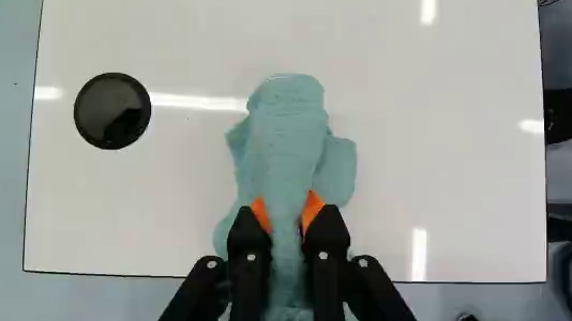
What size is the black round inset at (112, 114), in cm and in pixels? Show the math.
Real size ≈ 8.8 cm
Edge pixels: (112, 73), (112, 149)
Apparent size = 149 - 73 = 76 px
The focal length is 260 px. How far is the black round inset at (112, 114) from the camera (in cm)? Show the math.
Depth = focal length · real size / apparent size = 260 · 8.8 / 76 = 30.1 cm
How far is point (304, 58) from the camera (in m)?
0.296
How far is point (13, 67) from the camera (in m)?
1.017
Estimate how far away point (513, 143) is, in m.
0.293
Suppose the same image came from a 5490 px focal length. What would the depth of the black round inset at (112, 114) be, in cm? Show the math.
Depth = focal length · real size / apparent size = 5490 · 8.8 / 76 = 635.7 cm
